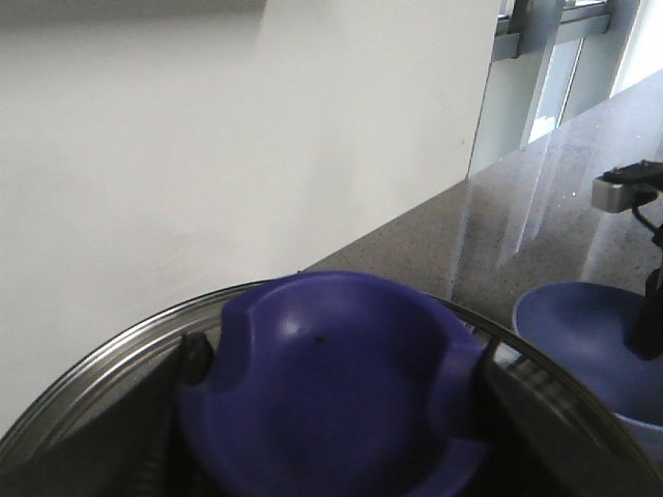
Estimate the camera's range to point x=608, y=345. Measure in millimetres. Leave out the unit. 414
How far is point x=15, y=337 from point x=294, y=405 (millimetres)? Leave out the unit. 291
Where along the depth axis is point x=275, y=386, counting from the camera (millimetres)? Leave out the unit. 103
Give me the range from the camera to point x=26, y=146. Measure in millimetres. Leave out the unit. 280
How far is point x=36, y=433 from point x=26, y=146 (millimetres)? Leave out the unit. 253
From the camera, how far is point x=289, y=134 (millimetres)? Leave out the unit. 430
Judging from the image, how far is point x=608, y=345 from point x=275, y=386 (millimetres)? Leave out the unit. 393
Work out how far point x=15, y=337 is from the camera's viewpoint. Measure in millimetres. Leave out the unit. 320
